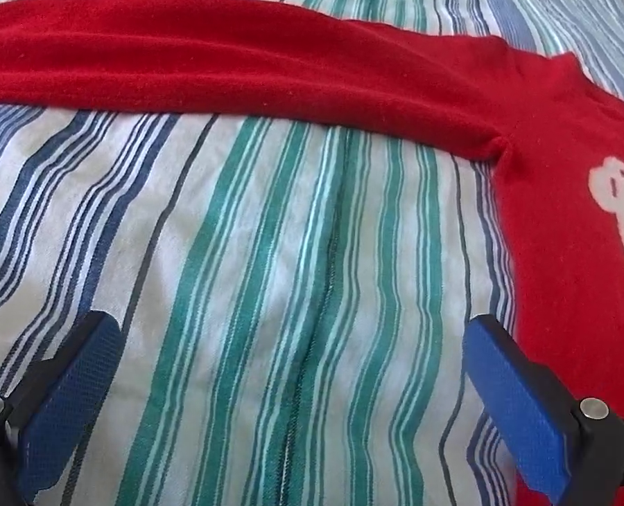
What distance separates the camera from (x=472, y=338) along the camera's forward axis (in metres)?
0.111

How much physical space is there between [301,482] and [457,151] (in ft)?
0.603

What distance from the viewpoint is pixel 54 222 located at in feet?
0.427

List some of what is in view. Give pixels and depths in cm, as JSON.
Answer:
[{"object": "red sweater", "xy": [593, 154], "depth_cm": 29.0}]

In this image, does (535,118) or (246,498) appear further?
(535,118)

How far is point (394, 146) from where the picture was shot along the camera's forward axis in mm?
207

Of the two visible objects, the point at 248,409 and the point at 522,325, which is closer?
the point at 248,409

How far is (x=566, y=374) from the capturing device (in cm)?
16.5

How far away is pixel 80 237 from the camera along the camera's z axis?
0.132 m

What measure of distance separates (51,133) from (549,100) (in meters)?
0.362

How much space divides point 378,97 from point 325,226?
0.083m

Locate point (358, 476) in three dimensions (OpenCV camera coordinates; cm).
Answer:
(1.5, 7.1, 12.1)

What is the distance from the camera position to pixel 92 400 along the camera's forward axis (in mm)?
88

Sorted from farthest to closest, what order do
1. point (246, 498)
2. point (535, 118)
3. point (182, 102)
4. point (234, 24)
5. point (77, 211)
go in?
point (535, 118), point (234, 24), point (182, 102), point (77, 211), point (246, 498)

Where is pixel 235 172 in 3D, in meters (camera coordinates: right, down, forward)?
(-0.031, -0.032, 0.166)

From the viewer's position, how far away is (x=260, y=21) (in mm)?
203

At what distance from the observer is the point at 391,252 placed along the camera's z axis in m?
0.171

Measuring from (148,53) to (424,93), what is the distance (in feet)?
0.522
